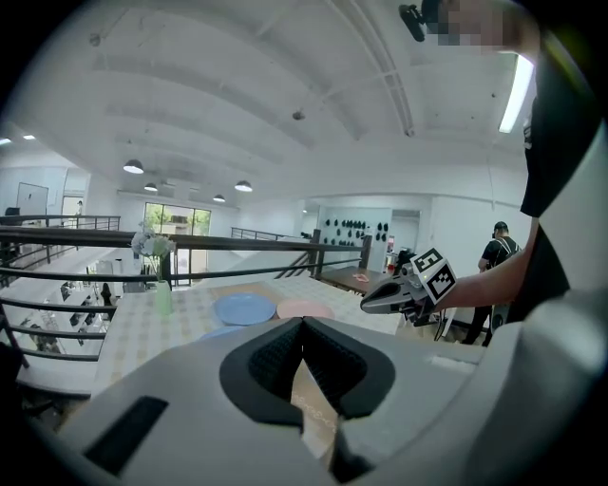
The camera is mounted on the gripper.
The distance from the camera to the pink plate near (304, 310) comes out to 61 centimeters.
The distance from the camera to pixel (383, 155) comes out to 250 centimeters.
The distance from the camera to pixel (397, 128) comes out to 209 centimeters.
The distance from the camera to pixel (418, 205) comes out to 331 centimeters.
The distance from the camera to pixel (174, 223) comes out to 420 centimeters.
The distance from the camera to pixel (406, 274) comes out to 27 centimeters.
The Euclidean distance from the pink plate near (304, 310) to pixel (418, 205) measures 441 centimeters.
